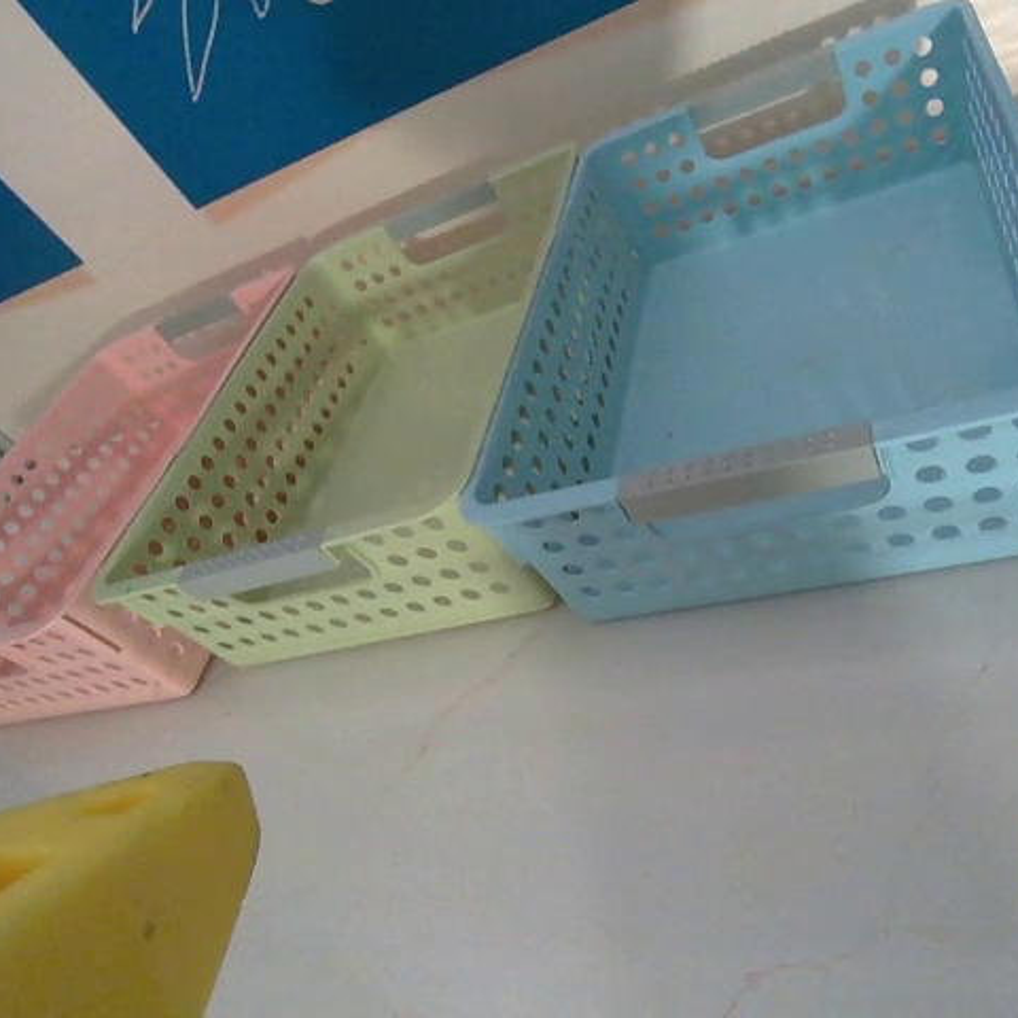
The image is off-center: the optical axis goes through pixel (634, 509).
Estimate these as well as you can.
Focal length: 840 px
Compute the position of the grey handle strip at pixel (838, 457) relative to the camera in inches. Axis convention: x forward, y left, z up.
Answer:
(9.2, -2.3, 0.6)
